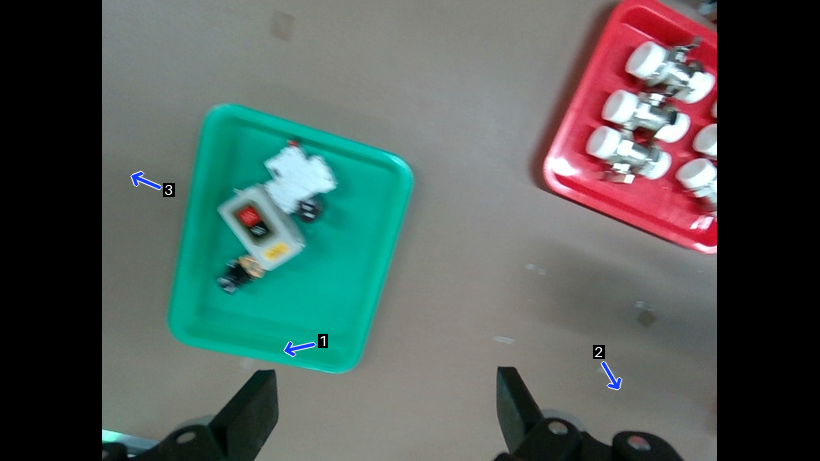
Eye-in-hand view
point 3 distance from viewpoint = 47.0 centimeters
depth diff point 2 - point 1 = 11.3 centimeters
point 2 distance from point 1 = 57.1 centimeters
